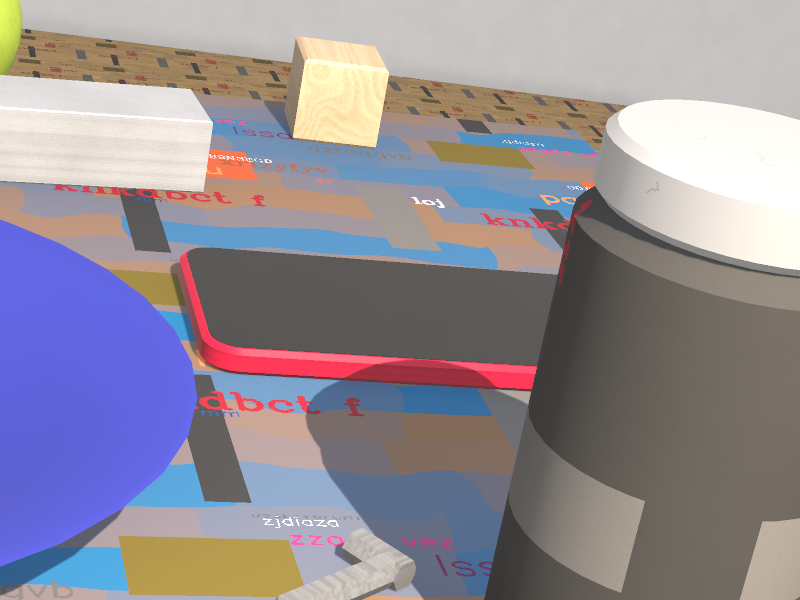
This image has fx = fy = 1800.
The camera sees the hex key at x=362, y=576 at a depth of four hundred six millimetres.
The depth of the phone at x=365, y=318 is five hundred thirty-eight millimetres.
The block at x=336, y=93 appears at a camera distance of seven hundred two millimetres.
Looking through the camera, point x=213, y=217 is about six hundred fifteen millimetres away.
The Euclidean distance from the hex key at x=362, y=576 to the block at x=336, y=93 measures three hundred twenty-nine millimetres.
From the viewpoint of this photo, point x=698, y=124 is three hundred sixty-two millimetres away.
